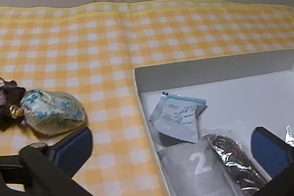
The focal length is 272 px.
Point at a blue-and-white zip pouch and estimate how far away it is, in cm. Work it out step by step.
Location: (178, 116)
Opposite edges: (152, 111), (197, 121)
Span in pixels = sqrt((197 - 152)^2 + (121 - 111)^2) = 46 px
Real span: about 6.3 cm
Depth = focal length * real span / span in pixels = 272 * 6.3 / 46 = 37.3 cm
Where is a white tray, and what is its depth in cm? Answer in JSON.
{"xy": [245, 63], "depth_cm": 44.8}
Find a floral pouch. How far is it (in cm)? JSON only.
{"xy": [52, 116], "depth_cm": 31.6}
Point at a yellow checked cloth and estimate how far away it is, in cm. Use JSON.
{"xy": [45, 49], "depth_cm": 47.0}
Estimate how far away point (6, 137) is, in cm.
30.8
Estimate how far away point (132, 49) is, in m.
0.50
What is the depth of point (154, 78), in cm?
40.5
